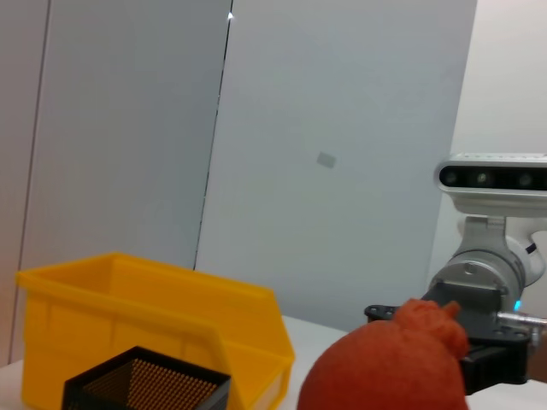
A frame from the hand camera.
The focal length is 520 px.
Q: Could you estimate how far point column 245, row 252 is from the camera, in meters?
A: 0.920
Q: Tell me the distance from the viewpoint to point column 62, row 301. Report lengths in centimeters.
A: 43.0
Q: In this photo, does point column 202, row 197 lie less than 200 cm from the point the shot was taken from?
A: yes
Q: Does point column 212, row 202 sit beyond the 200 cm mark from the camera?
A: no
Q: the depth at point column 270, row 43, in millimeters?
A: 881
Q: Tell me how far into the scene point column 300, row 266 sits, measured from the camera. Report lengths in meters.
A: 0.916
